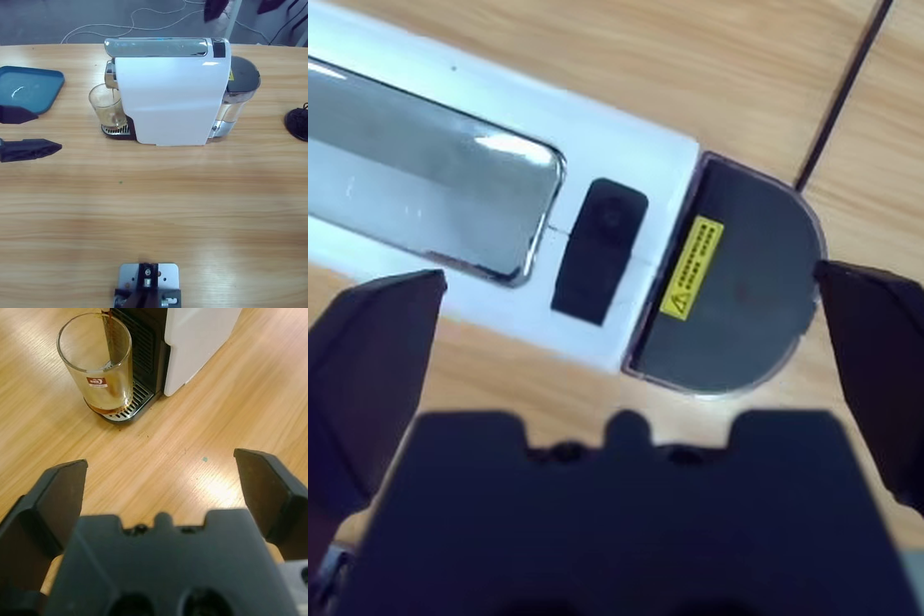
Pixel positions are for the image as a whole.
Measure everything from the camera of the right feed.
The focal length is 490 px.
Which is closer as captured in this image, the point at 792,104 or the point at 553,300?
the point at 553,300

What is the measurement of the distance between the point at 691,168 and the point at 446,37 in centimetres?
29.3

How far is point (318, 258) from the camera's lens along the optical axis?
19.0cm

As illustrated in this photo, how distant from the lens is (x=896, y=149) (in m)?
0.356

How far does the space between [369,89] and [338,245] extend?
0.054 metres

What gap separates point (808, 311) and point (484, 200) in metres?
0.142

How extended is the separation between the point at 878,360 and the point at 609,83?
0.328 metres

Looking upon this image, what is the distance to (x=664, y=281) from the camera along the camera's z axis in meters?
0.215

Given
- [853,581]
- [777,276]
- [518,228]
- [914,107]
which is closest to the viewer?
[853,581]

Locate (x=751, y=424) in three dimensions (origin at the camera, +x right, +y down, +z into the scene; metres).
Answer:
(0.016, 0.013, 0.056)

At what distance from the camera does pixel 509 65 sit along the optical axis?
0.367 meters

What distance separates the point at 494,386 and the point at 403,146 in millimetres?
270

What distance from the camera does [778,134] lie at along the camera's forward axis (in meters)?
0.360

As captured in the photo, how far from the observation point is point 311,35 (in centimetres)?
16.7

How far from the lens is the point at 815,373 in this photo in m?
0.384

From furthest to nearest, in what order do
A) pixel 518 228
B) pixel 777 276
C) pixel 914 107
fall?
pixel 914 107 > pixel 777 276 > pixel 518 228

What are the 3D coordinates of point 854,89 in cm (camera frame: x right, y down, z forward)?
(17.5, -16.1, 35.2)

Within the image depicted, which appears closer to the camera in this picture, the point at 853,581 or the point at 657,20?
the point at 853,581

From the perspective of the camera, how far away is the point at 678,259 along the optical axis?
8.40 inches

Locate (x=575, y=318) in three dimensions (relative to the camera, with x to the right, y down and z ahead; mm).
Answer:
(-14, 3, 170)

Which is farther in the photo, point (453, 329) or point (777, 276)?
point (453, 329)

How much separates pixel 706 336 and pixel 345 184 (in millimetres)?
150

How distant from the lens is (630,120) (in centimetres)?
17.8
